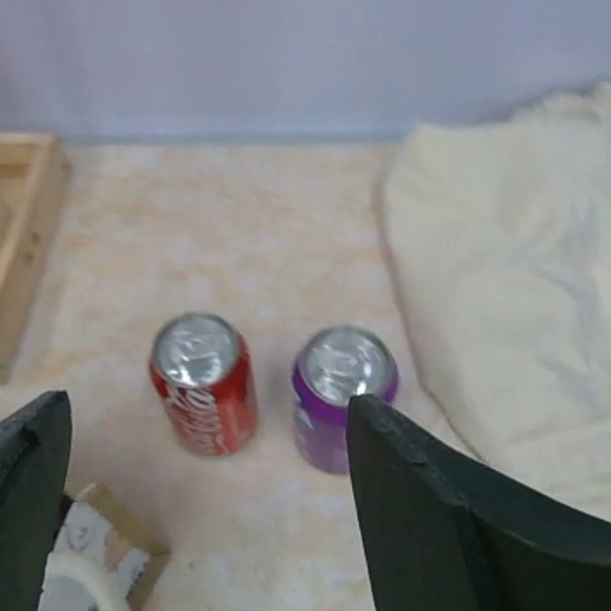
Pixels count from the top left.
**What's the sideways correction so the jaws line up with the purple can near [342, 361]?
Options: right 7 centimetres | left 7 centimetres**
right 7 centimetres

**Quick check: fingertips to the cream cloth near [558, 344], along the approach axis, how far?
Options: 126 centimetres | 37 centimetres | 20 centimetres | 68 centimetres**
20 centimetres

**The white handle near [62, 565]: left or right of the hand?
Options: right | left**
left

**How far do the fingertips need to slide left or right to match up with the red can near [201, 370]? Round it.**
Left 1 centimetre

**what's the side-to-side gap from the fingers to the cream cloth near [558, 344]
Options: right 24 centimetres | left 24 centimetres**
right 24 centimetres

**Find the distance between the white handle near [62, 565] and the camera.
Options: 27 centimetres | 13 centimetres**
27 centimetres

